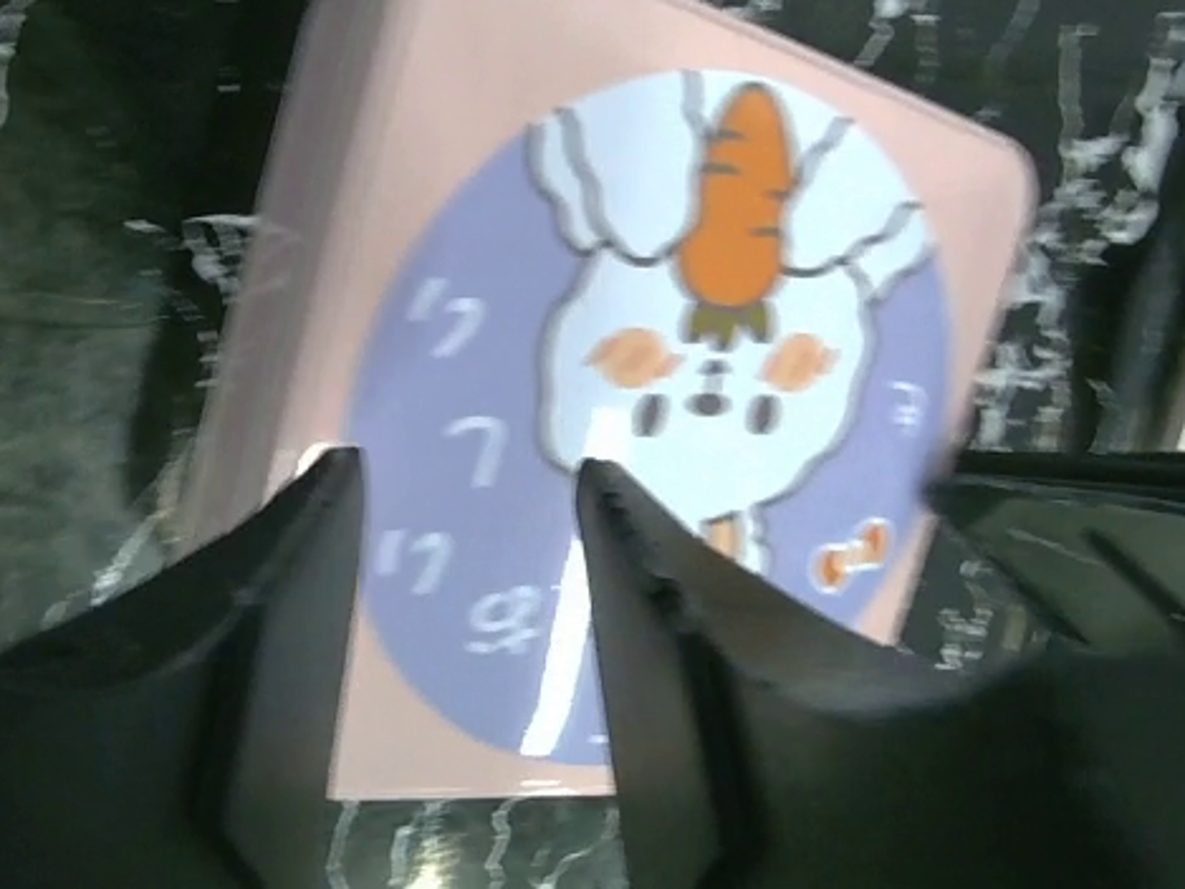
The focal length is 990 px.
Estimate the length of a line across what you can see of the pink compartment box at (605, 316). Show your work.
Actual size ≈ 18.6 cm
Edges: (455, 795), (703, 5)
Size in pixels = √((703 - 455)² + (795 - 5)²) = 828 px
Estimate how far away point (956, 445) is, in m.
0.265
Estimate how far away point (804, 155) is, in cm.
21.8
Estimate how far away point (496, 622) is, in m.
0.219
